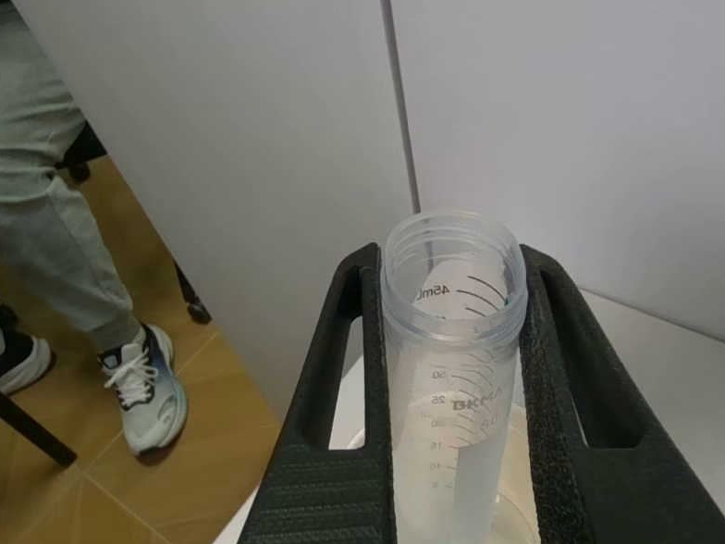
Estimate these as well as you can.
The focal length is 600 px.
(1) What's the as-the-crow-flies distance from the emptied tube at pixel (453,372) to the surface at (97,331)?
Solution: Around 1164 millimetres
(2) Using depth, how far is the surface at (637,380) from the surface at (605,486)?
Solution: Around 259 millimetres
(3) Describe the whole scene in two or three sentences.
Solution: A black two-jawed gripper holds an open, see-through tube with graduated markings in front of pale grey panels. On the left, beyond a panel, a person's legs in light trousers and sneakers are visible above a tan floor.
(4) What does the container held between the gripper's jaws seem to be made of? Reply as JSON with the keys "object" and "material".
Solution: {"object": "container", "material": "clear plastic"}
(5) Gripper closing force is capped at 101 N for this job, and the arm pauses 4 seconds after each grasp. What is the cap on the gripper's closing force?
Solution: 101 N
(6) Estimate the depth separation of the surface at (75,507) relative to the emptied tube at pixel (453,372).
Solution: Around 1037 millimetres
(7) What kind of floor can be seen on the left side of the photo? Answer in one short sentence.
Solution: It is a yellowish-brown tiled floor.
(8) From where this photo was taken, how far away is the surface at (47,414)?
Solution: Around 1314 millimetres
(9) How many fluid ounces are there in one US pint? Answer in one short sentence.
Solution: One US pint contains 16 US fluid ounces.
